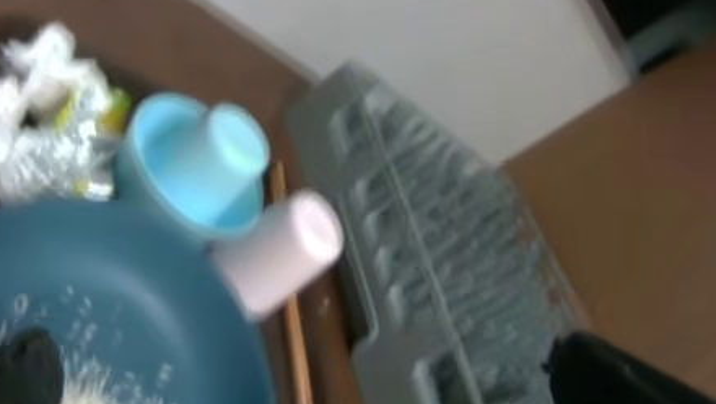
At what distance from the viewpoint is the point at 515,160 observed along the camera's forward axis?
45.12 inches

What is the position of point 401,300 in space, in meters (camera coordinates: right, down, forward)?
(0.037, 0.088, 0.489)

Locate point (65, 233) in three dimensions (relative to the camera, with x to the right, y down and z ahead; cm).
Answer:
(-16.5, 1.8, 28.3)

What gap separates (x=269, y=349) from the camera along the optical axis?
0.413 meters

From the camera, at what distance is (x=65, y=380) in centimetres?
27.0

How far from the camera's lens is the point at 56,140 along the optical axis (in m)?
0.286

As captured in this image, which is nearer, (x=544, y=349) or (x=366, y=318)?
(x=366, y=318)

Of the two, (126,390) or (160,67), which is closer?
(126,390)

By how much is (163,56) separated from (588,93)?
82.6 cm

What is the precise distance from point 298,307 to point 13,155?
0.873ft

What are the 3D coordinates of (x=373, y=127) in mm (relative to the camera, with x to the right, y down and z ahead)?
(15, -79, 565)

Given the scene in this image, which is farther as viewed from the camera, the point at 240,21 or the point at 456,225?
the point at 456,225

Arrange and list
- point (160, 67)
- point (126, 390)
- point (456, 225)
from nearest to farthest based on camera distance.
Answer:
1. point (126, 390)
2. point (160, 67)
3. point (456, 225)

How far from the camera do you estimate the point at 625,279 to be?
94.3 cm

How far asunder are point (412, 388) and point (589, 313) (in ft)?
1.992

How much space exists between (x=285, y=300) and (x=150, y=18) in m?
0.319

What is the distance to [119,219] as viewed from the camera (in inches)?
11.87

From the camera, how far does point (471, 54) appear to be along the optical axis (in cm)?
85.4

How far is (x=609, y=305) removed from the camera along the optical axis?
0.946m

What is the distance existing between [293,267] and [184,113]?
14.8 centimetres

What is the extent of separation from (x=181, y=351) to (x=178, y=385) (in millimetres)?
20

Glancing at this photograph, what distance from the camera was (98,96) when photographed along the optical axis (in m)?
0.345

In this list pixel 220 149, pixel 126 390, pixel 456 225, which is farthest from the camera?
pixel 456 225
